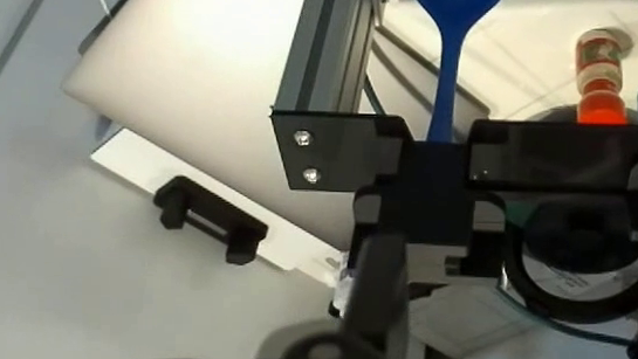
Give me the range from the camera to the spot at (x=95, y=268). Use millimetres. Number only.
1039

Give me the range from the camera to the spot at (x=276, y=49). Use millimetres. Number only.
839

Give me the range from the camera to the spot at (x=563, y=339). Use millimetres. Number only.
1152

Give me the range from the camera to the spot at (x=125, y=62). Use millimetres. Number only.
855

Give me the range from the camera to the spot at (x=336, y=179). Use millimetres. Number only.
618

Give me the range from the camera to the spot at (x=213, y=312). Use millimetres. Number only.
1103

